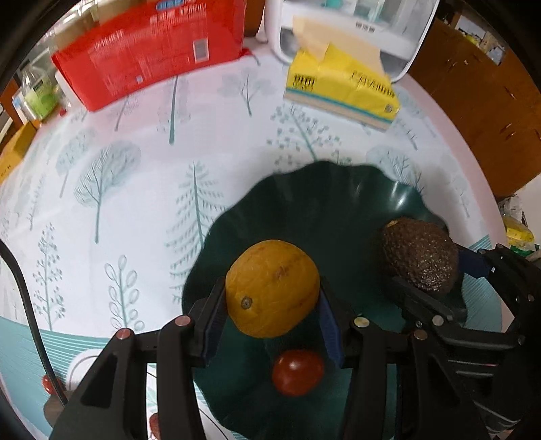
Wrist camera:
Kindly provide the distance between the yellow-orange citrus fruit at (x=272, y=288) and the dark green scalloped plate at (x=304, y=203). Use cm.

8.3 centimetres

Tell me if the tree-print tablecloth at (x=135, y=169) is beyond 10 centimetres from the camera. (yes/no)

yes

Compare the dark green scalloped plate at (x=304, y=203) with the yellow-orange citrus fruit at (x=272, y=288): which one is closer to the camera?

the yellow-orange citrus fruit

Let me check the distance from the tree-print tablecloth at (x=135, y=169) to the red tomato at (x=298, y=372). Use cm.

22.0 centimetres

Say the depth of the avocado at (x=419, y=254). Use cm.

10.2 centimetres

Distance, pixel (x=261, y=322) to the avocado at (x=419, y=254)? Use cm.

10.0 centimetres

